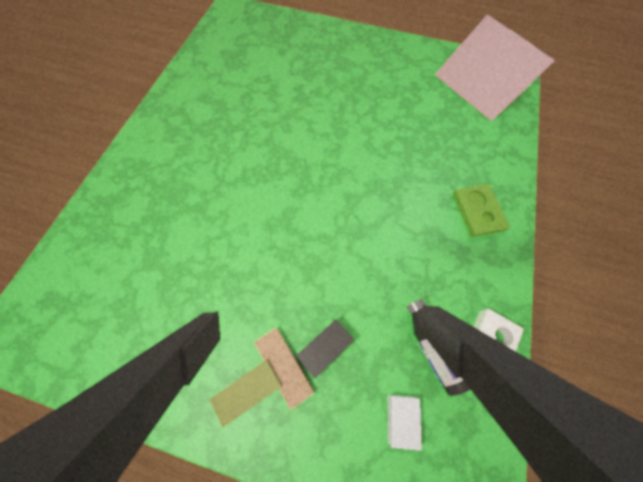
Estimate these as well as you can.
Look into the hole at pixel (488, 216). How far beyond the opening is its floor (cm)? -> 1
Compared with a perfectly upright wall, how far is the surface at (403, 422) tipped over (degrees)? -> 90
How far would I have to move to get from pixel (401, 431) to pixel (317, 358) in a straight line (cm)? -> 15
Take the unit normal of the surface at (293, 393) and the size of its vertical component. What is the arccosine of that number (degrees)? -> 0
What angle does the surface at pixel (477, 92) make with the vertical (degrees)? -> 50
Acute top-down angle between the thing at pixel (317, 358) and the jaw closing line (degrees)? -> 40
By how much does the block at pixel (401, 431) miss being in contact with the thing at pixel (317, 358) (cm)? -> 9
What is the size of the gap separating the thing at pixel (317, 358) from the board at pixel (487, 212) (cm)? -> 30
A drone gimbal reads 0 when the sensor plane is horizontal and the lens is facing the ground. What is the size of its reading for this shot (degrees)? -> 22
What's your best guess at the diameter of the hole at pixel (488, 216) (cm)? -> 2
